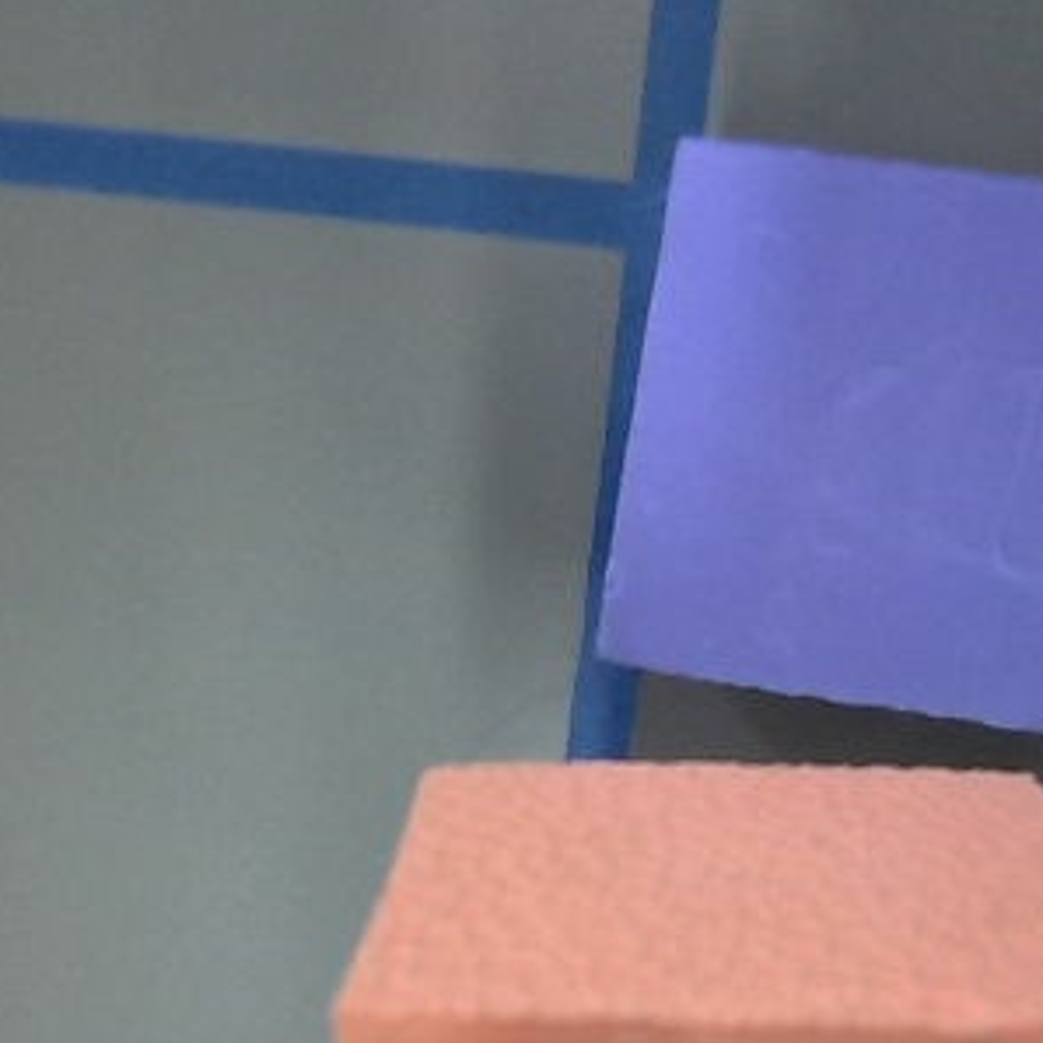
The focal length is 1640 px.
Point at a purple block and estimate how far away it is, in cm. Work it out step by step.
Position in the image: (908, 369)
Edges: (851, 703), (941, 168)
Size in pixels = sqrt((941 - 851)^2 + (703 - 168)^2) = 543 px
Real size ≈ 5.7 cm
Depth = focal length * real size / size in pixels = 1640 * 5.7 / 543 = 17.2 cm
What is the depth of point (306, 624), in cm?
24.9
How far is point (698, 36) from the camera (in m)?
0.226
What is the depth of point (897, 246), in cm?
17.0
